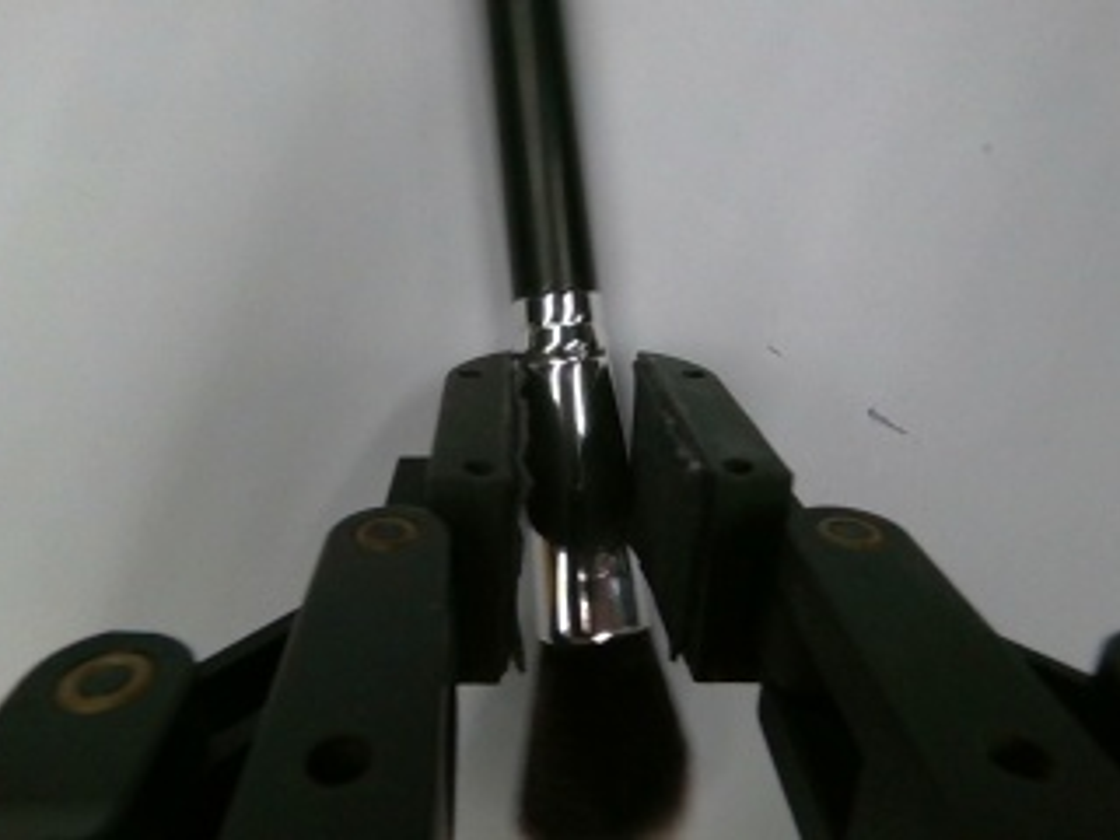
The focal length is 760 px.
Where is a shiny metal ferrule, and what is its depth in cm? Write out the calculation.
Location: (572, 428)
Edge pixels: (558, 291), (591, 643)
Apparent size = √((591 − 558)² + (643 − 291)²) = 354 px
Real size ≈ 4.2 cm
Distance from the camera = focal length × real size ÷ apparent size = 760 × 4.2 ÷ 354 = 9.0 cm
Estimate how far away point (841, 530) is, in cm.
6.9
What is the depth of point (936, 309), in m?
0.109
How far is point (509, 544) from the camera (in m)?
0.072
